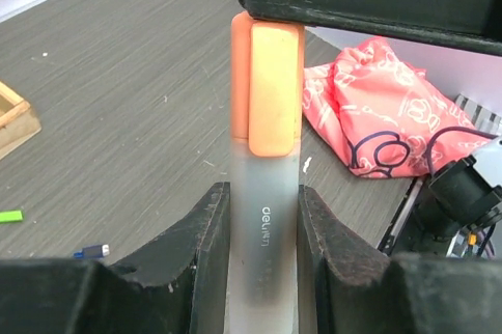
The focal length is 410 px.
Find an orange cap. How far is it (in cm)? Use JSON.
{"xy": [267, 49], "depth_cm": 12.0}
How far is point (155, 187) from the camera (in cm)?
55.9
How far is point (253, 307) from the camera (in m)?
0.141
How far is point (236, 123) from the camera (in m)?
0.128
